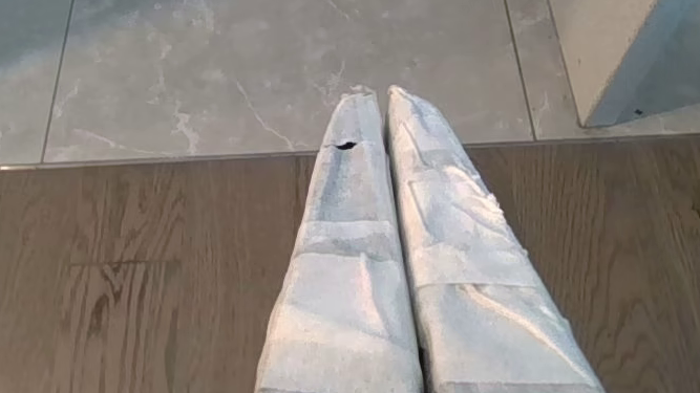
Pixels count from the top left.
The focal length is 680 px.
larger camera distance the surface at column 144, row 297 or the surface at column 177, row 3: surface at column 177, row 3
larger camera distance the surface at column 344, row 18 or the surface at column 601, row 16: surface at column 344, row 18
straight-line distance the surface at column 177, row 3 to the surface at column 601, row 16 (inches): 22
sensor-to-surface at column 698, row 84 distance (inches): 35
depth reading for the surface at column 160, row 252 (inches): 31
